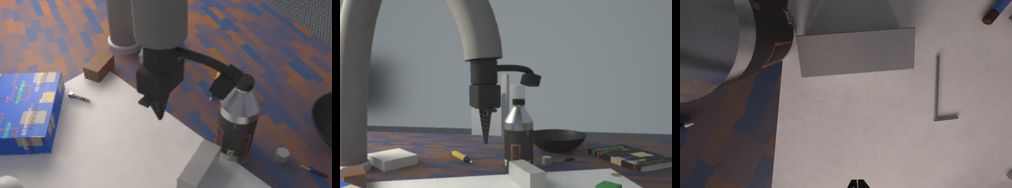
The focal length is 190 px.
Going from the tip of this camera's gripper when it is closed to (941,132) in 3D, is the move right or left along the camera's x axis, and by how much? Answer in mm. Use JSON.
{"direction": "right", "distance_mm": 109}

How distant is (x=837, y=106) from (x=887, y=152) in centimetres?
8.8

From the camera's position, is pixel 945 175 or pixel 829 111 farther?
pixel 945 175

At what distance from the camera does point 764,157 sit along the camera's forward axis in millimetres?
233

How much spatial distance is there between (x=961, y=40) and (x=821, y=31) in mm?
149

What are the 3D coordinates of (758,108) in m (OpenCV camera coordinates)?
(-0.098, 0.016, 0.215)

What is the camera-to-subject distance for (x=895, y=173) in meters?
0.249

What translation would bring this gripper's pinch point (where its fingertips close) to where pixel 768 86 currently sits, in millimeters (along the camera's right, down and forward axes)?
(-93, -72, 70)

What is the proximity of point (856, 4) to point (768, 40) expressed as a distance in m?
0.109

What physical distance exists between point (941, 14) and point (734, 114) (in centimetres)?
24.8

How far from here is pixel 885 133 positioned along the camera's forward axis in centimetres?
23.2

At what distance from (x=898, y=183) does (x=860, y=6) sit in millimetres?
222

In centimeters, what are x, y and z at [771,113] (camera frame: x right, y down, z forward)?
(-8.5, 2.2, 21.7)

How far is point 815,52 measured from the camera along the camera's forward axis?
0.533 ft

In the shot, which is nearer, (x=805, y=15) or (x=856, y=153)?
(x=805, y=15)

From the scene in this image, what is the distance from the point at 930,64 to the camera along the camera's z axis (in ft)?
0.690

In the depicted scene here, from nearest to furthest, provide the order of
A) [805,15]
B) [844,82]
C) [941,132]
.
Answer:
[805,15], [844,82], [941,132]

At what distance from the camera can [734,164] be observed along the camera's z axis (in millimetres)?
234

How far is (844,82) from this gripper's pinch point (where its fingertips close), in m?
0.106

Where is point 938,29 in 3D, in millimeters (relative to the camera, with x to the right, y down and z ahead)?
(97, -68, 200)

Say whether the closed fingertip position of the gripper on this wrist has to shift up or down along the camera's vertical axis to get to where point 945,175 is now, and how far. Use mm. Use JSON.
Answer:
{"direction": "down", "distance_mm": 45}

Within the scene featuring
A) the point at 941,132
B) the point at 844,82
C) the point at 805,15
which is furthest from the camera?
the point at 941,132

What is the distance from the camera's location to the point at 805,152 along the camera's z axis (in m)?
0.234

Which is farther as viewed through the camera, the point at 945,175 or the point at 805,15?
the point at 945,175

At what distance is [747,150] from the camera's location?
229 millimetres

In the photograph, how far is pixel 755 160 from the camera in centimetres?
23.4

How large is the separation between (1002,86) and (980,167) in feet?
0.365
